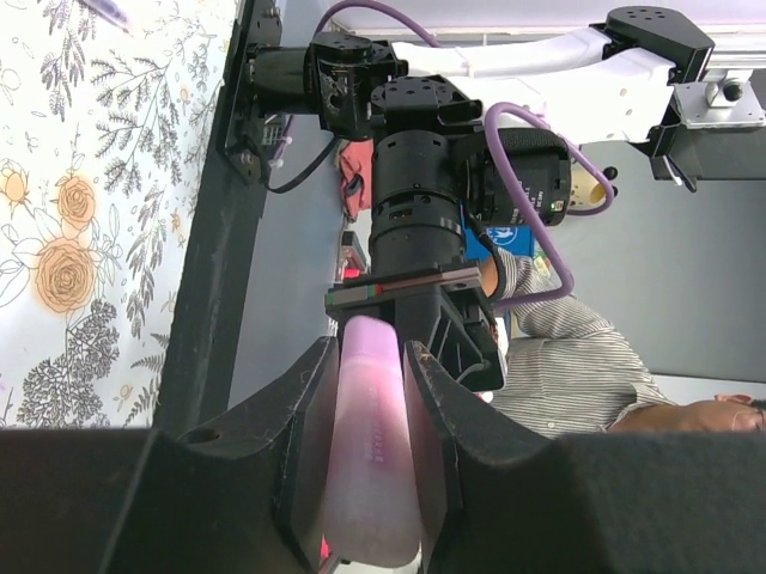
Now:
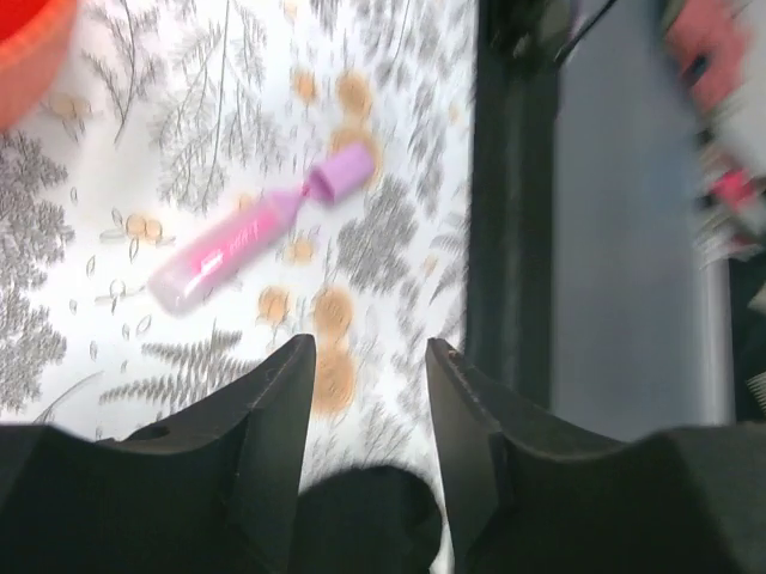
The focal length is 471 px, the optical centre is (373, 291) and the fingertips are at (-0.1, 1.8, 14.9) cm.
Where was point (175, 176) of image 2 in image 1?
out of view
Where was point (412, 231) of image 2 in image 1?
[112, 359]
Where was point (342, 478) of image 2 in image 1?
out of view
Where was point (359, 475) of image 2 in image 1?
out of view
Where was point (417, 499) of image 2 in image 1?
out of view
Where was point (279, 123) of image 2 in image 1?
out of view
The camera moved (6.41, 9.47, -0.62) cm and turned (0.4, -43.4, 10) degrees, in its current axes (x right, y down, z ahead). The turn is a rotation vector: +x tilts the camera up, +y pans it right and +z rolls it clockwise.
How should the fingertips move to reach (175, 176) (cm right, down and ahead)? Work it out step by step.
In image 1: out of view, so can't triangulate
Depth by eye ~ 23.9 cm
Right of the camera = (x - centre x) * depth / focal length = (175 - 373) * 23.9 / 471 = -10.0 cm
Down from the camera = (y - centre y) * depth / focal length = (176 - 291) * 23.9 / 471 = -5.8 cm
From the fingertips = (right, down, depth) - fingertips = (-10.0, -5.8, 23.9) - (-0.1, 1.8, 14.9) = (-9.9, -7.6, 9.0) cm
Between the fingers? no
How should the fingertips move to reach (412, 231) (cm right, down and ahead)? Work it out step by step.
In image 1: (112, 359)
Lens distortion: small
Without the rotation = (112, 359) rotated by (-0.4, 43.4, -10) degrees = (507, 366)
Parallax in y = 366 - 231 = 135 px
Pixels from centre = 366 - 291 = 75 px
Depth = (focal length * move down - pixels from centre * move ahead) / parallax = (471 * 9.47 - 75 * (-0.62)) / 135 = (4460.37 - (-46.5)) / 135 = 4506.87 / 135 = 33.4 cm
Right of the camera = (x - centre x) * depth / focal length = (412 - 373) * 33.4 / 471 = 2.8 cm
Down from the camera = (y - centre y) * depth / focal length = (231 - 291) * 33.4 / 471 = -4.3 cm
From the fingertips = (right, down, depth) - fingertips = (2.8, -4.3, 33.4) - (-0.1, 1.8, 14.9) = (2.9, -6.1, 18.5) cm
Between the fingers? no
